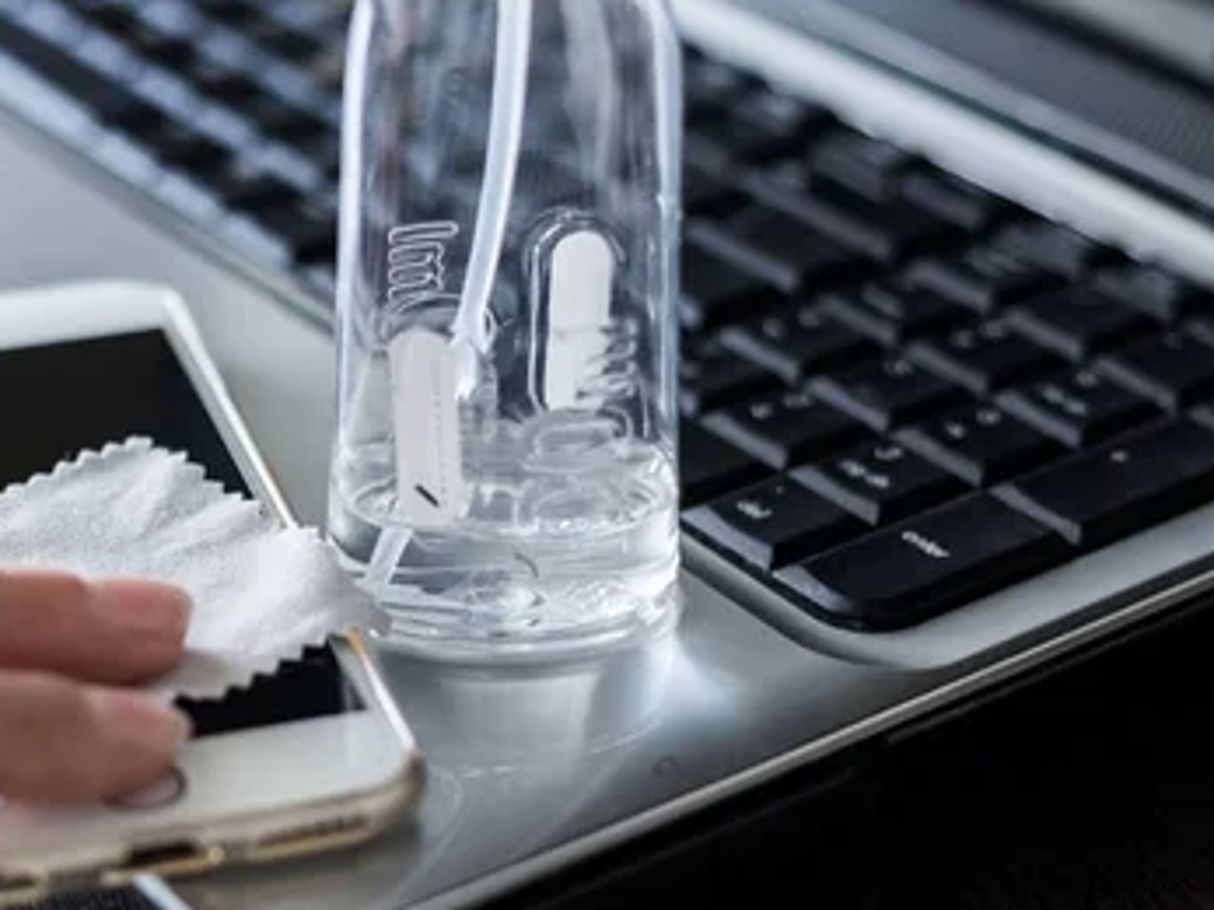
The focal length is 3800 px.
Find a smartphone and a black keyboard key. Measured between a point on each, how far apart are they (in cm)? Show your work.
Smartphone: pixel (12, 432), depth ≈ 50.4 cm
Black keyboard key: pixel (925, 565), depth ≈ 46.8 cm
Gap in the image plane ≈ 11.6 cm
Depth gap = 50.4 − 46.8 = 3.6 cm
Straight-line distance = √(gap in the image plane² + depth gap²) = √(11.6² + 3.6²) = 12.1 cm
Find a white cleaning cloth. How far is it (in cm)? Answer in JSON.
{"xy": [183, 551], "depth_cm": 46.3}
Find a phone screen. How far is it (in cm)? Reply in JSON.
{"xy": [15, 442], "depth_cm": 50.1}
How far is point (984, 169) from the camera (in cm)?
57.7
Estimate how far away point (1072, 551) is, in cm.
47.4
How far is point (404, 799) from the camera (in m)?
0.43
